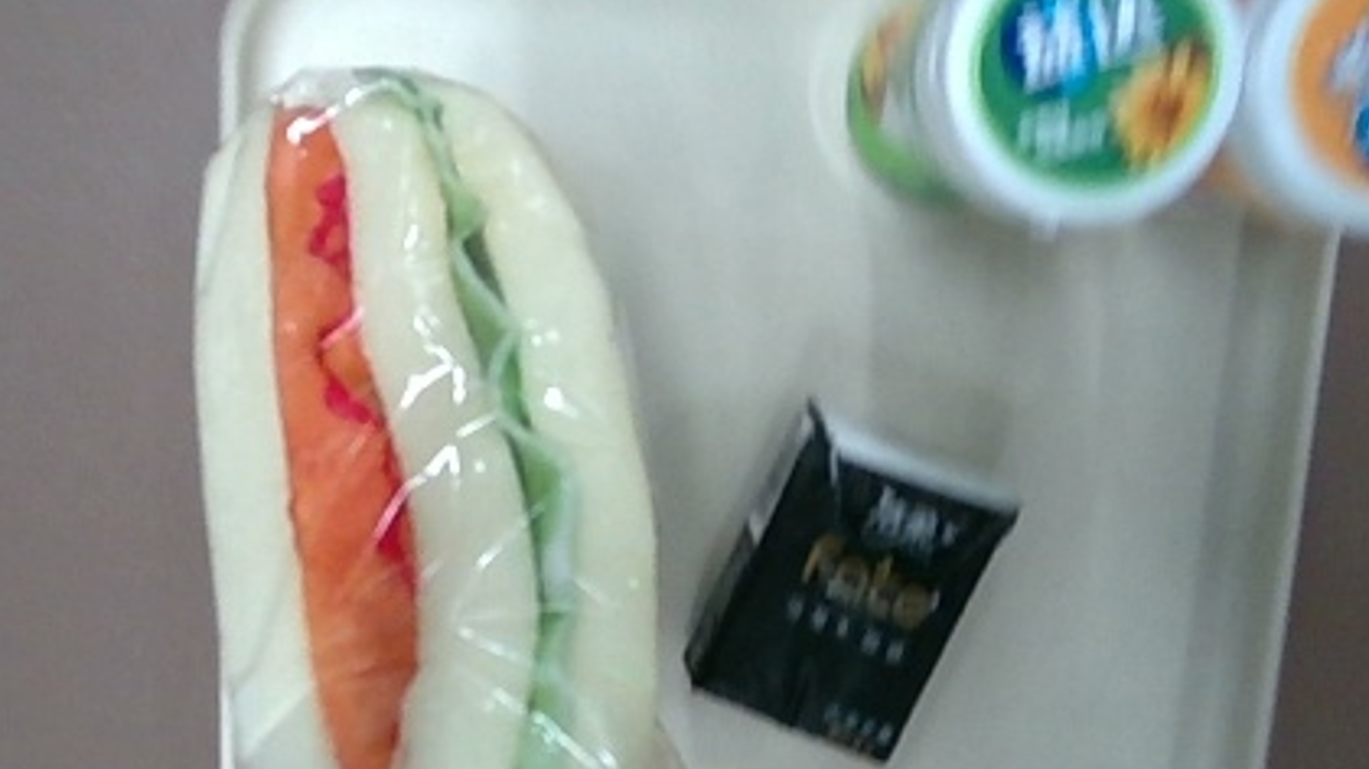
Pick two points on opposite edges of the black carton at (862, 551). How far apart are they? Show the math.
Actual size ~ 7.1 cm
Endpoints: (773, 722), (913, 457)
Apparent size = sqrt((913 - 773)**2 + (722 - 457)**2) = 300 px
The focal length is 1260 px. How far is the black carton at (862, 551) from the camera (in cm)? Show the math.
Depth = focal length * actual size / apparent size = 1260 * 7.1 / 300 = 29.8 cm
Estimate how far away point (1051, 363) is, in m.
0.312
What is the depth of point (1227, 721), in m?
0.329
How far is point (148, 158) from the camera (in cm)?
30.4
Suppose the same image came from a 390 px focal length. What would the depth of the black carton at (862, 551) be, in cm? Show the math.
Depth = focal length * actual size / apparent size = 390 * 7.1 / 300 = 9.2 cm
